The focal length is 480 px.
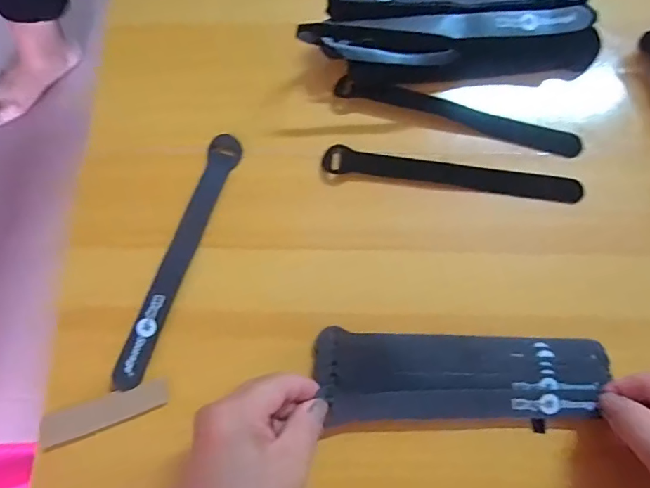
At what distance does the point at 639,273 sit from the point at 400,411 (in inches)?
8.03

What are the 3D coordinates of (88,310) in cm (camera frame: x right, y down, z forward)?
(-17.6, 4.9, 35.8)

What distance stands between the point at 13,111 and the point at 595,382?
101.4cm

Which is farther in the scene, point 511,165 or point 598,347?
point 511,165

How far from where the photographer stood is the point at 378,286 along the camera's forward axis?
359mm

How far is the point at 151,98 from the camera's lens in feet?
1.325

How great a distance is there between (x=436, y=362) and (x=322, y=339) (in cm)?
8.3

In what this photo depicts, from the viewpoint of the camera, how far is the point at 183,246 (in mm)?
359

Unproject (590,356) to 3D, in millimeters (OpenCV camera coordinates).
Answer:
(183, 78, 332)

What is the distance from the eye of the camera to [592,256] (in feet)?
1.193

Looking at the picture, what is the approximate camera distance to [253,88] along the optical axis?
443 mm

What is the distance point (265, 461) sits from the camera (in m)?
0.262

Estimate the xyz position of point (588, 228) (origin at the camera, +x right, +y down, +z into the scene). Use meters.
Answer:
(0.198, -0.012, 0.362)

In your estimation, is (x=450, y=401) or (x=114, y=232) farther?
(x=114, y=232)

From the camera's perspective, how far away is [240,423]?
0.260 metres

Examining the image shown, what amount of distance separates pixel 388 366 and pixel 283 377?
0.087m

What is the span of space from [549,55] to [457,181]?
0.132 m

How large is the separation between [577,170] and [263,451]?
301 millimetres

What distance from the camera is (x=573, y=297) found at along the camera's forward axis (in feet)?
1.186

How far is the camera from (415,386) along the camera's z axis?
13.47 inches

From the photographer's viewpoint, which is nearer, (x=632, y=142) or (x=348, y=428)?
(x=348, y=428)
